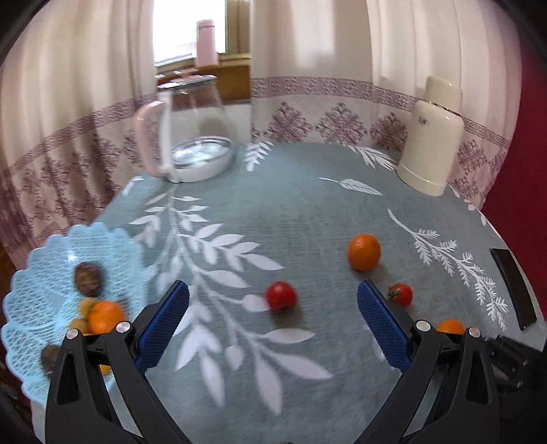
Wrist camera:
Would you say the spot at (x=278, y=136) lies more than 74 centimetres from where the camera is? Nope.
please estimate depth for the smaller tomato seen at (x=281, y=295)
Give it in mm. 170 millimetres.
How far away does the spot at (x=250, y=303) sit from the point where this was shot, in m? 0.188 metres.
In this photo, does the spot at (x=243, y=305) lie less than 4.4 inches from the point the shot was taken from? Nope.
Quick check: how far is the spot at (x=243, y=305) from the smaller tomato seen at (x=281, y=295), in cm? 4.1 centimetres.
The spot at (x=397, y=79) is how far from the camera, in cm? 42.0 centimetres.
